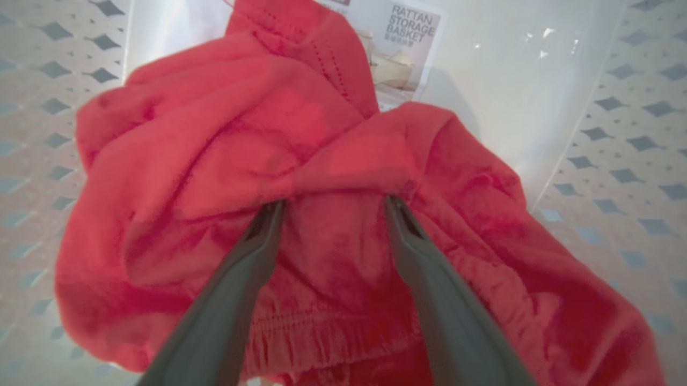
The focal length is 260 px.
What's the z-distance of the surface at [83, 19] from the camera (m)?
The depth is 0.098 metres.
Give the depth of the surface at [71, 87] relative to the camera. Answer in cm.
10.2 centimetres or so.
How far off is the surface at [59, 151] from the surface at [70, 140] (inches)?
0.3 inches
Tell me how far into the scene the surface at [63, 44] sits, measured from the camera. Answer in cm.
Roughly 9.3 centimetres.
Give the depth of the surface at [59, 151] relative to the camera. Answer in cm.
Around 10.3 centimetres.
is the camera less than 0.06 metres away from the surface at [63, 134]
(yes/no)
no
